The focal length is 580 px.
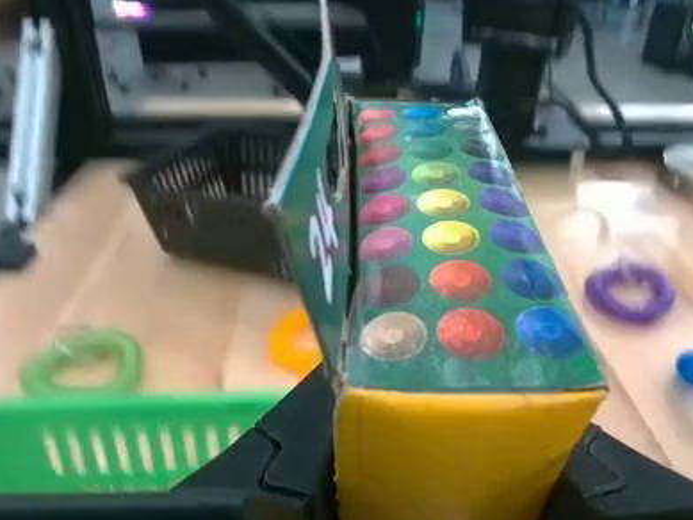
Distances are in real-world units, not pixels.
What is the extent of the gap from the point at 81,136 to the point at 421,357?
0.48 meters

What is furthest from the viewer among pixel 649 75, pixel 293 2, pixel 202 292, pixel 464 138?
pixel 649 75

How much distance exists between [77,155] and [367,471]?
0.48 meters

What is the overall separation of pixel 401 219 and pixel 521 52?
438 millimetres

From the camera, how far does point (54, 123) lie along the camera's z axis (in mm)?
424

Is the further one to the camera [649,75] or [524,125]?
[649,75]

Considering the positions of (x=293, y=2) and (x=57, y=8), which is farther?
(x=293, y=2)

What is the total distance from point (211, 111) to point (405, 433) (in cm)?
54.3

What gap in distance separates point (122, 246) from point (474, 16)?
1.054ft

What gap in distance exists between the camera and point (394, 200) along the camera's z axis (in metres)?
0.09

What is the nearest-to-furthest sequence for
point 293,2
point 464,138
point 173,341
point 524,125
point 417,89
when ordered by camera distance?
point 464,138, point 173,341, point 524,125, point 417,89, point 293,2

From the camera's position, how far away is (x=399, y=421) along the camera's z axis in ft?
0.19

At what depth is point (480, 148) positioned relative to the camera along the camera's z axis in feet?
0.33

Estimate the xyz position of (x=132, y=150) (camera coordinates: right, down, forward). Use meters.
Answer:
(-0.176, -0.090, 0.487)

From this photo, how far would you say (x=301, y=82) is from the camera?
459mm

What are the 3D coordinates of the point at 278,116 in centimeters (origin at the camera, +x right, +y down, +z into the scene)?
(-6.3, -13.4, 55.1)

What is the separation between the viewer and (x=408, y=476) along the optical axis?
0.205ft

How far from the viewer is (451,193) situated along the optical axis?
88mm

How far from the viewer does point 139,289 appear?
1.066 ft

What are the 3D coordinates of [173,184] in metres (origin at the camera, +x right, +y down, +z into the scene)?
(-0.106, -0.046, 0.361)

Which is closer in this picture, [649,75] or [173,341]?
[173,341]

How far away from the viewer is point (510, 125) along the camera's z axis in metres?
0.49

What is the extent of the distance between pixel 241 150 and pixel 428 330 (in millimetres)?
365
